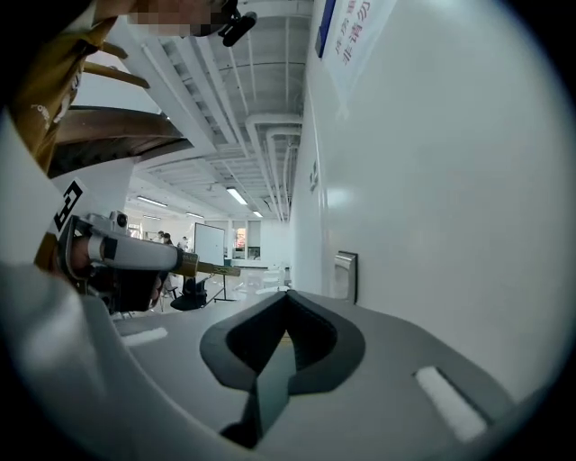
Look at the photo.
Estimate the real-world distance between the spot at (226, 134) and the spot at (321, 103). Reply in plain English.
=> Between the spot at (226, 134) and the spot at (321, 103), the distance is 1.34 m.
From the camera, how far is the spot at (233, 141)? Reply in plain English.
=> The camera sees the spot at (233, 141) at a depth of 1.36 m.
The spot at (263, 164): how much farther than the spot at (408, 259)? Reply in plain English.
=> Relative to the spot at (408, 259), the spot at (263, 164) is further back by 1.65 m.
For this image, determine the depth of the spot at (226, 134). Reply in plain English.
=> The camera sees the spot at (226, 134) at a depth of 1.23 m.
